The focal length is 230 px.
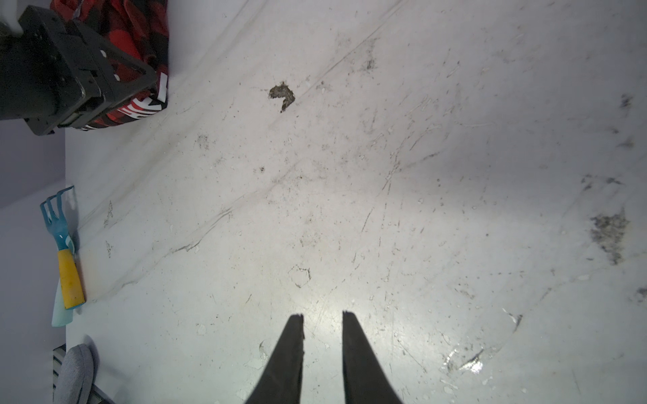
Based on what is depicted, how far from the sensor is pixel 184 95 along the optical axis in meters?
0.29

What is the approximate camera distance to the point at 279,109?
0.23m

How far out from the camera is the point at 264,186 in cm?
24.0

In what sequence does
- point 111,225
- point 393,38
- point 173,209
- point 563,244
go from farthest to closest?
point 111,225 > point 173,209 > point 393,38 > point 563,244

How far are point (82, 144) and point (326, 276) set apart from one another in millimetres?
513

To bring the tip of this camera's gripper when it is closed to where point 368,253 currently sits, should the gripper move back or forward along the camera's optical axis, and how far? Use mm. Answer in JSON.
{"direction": "forward", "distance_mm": 99}

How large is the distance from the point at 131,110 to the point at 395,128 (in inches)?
13.10

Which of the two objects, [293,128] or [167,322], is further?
[167,322]

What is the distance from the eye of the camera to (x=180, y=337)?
0.30m

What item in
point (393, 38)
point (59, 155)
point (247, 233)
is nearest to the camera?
point (393, 38)

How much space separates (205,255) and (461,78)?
0.31 m

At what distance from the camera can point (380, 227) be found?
18.9 cm

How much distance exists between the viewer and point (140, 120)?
0.34m

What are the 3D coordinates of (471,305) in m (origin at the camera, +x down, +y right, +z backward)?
(0.073, 0.108, -0.162)

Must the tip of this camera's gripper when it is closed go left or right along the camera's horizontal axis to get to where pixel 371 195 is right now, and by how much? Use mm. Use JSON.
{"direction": "right", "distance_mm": 45}

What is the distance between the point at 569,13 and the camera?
139 millimetres

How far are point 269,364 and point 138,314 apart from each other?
15.63 inches

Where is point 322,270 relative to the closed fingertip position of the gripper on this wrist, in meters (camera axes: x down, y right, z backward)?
(0.014, 0.004, -0.117)

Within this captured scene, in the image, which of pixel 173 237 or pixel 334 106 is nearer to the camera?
pixel 334 106

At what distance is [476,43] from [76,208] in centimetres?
64.7

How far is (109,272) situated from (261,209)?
0.34 m

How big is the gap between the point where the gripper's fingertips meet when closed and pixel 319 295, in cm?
12.5

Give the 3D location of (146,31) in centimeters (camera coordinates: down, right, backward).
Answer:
(-19.7, -22.1, -28.9)

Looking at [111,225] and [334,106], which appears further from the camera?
[111,225]

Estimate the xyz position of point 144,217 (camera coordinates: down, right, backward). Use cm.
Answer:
(2.9, -25.8, -33.4)

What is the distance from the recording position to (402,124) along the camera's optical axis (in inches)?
7.12

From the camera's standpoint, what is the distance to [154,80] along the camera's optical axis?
26.7 cm
